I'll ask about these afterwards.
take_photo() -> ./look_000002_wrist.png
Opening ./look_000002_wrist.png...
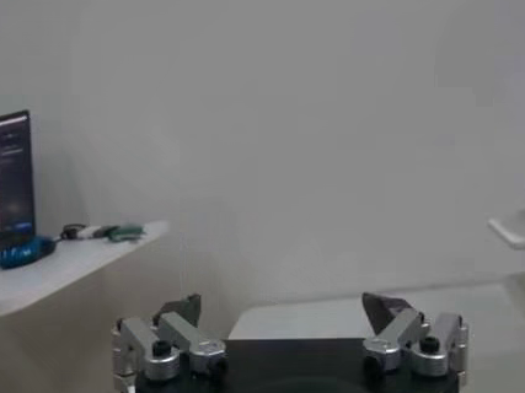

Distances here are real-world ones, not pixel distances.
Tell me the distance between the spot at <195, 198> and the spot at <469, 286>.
roughly 52.0 centimetres
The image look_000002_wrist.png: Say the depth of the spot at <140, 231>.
roughly 59.6 centimetres
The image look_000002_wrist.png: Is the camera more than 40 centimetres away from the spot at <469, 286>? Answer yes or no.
yes
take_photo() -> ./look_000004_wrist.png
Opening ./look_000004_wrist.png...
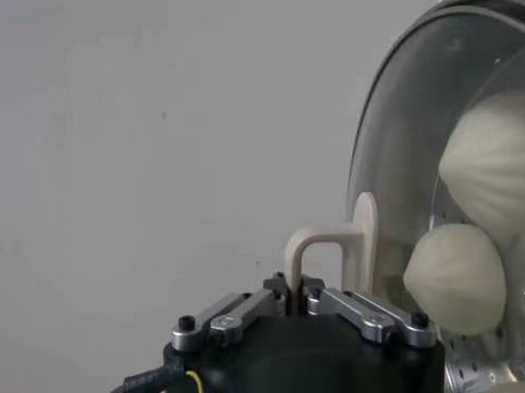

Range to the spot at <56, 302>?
roughly 55.5 centimetres
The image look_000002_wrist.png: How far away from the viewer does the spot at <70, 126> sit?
roughly 82.4 centimetres
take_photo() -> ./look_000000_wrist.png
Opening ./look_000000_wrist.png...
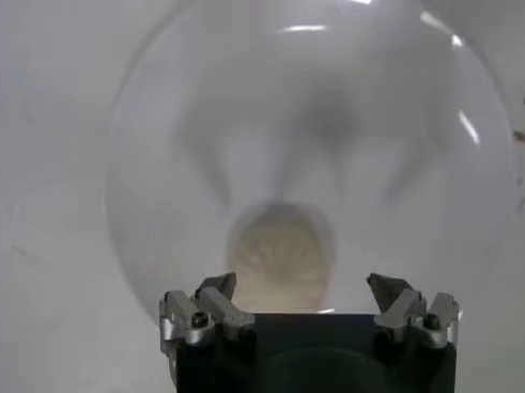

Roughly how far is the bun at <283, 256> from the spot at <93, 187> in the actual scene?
roughly 16.1 centimetres
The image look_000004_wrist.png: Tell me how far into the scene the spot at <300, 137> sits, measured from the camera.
roughly 52.8 centimetres
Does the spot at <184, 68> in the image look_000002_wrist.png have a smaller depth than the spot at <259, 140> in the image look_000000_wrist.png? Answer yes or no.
no
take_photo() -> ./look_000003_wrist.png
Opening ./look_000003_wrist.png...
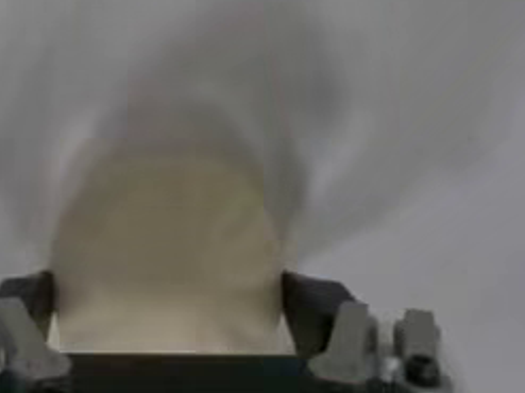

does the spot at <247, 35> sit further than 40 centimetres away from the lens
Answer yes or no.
no
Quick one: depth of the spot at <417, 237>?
roughly 25.6 centimetres
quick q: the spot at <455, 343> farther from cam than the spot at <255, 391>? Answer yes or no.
yes
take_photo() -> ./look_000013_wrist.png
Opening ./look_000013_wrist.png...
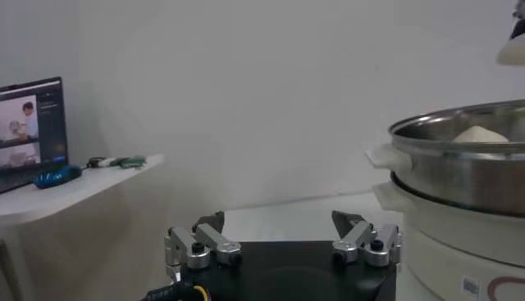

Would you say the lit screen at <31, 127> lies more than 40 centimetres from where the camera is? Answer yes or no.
yes
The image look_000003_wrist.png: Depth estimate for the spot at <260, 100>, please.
roughly 23.9 centimetres
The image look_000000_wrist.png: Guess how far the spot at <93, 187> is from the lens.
roughly 28.8 centimetres
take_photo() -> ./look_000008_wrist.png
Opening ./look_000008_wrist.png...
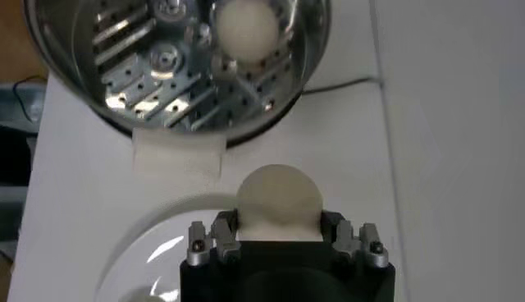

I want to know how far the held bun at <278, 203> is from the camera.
roughly 21.9 centimetres
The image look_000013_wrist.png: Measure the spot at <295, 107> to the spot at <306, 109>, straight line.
roughly 2.9 centimetres
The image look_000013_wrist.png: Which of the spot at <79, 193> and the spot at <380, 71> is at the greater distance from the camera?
the spot at <380, 71>
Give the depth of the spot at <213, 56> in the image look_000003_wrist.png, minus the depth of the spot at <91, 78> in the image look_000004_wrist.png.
-29.5 centimetres
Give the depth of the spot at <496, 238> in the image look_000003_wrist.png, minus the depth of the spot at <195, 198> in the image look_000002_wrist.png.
-53.1 centimetres
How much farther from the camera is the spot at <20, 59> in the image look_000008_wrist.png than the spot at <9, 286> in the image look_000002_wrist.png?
78.1 centimetres
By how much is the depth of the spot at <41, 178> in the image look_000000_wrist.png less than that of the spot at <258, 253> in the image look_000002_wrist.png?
49.4 centimetres
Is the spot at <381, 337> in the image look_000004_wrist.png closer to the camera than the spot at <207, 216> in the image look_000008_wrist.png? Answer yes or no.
yes
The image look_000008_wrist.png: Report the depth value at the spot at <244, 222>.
roughly 21.9 centimetres
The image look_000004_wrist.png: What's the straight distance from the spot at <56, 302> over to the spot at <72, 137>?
roughly 25.9 centimetres
